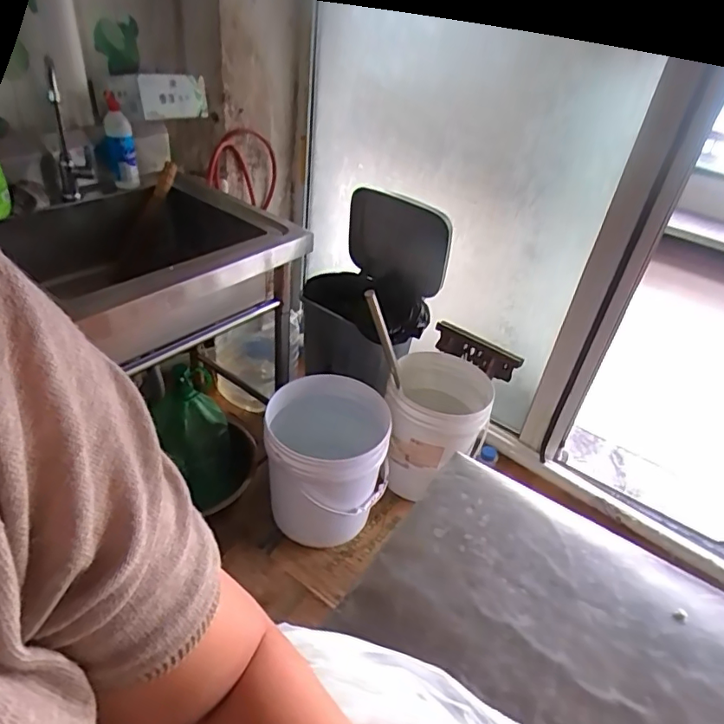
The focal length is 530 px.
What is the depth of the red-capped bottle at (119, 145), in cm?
137.2
